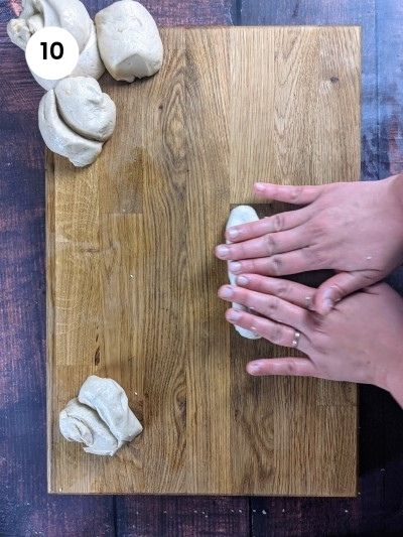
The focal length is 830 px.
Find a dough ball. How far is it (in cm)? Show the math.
Location: (64, 135)
Opposite edges: (39, 103), (90, 163)
Size in the image = √((90 − 39)² + (163 − 103)²) = 79 px
Physical size ≈ 6.6 cm
Distance from the camera = focal length × physical size / size in the image = 830 × 6.6 / 79 = 69.3 cm
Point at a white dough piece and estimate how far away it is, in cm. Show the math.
Location: (237, 221)
Opposite edges: (240, 206), (243, 337)
Size in the image = √((243 − 240)² + (337 − 206)²) = 131 px
Physical size ≈ 11.3 cm
Distance from the camera = focal length × physical size / size in the image = 830 × 11.3 / 131 = 71.6 cm
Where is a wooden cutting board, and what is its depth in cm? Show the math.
Location: (175, 269)
Opposite edges: (167, 491), (228, 31)
Size in the image = √((228 − 167)² + (491 − 31)²) = 464 px
Physical size ≈ 40.6 cm
Distance from the camera = focal length × physical size / size in the image = 830 × 40.6 / 464 = 72.6 cm
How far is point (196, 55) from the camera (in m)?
0.73
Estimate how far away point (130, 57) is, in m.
0.70
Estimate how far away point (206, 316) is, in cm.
73.1
